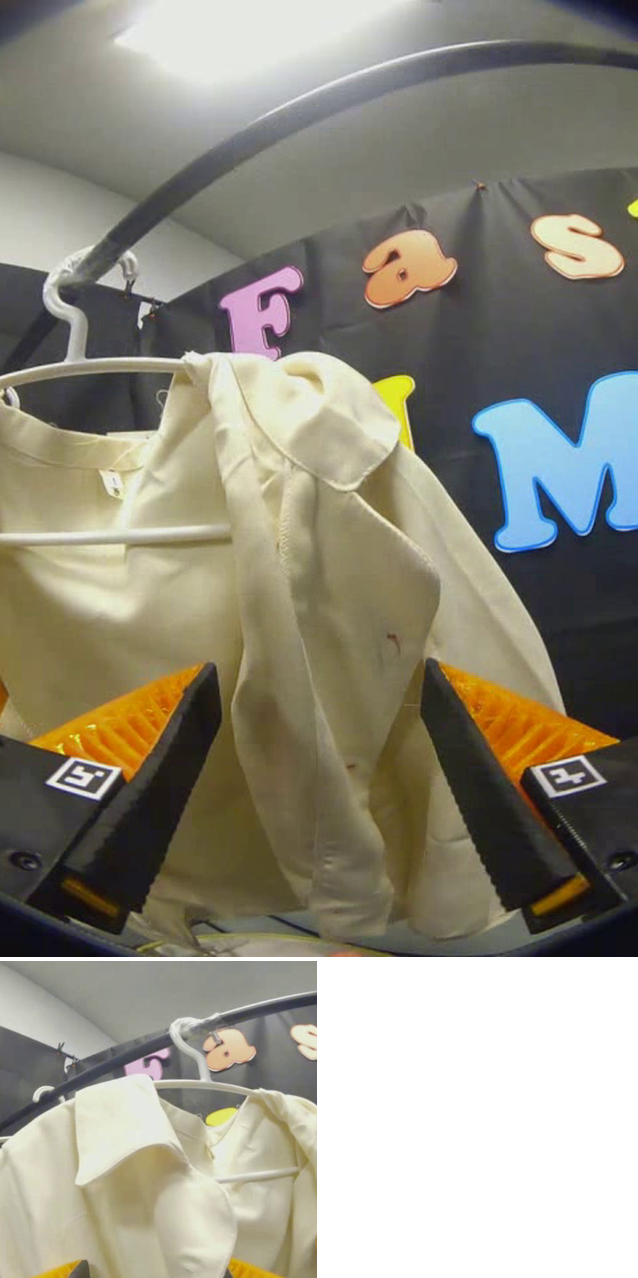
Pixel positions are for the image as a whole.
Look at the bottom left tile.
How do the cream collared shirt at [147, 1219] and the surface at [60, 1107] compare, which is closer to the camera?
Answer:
Pretty sure it's the cream collared shirt at [147, 1219].
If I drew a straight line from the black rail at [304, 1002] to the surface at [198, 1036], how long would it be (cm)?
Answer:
About 13.6 centimetres.
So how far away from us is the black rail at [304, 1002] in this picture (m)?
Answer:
Around 0.200 metres.
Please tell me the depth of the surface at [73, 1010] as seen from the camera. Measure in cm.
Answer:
221.5 centimetres or so.
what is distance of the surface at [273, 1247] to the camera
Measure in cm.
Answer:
I'd say 17.3 centimetres.
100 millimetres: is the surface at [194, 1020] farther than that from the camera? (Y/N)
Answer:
Y
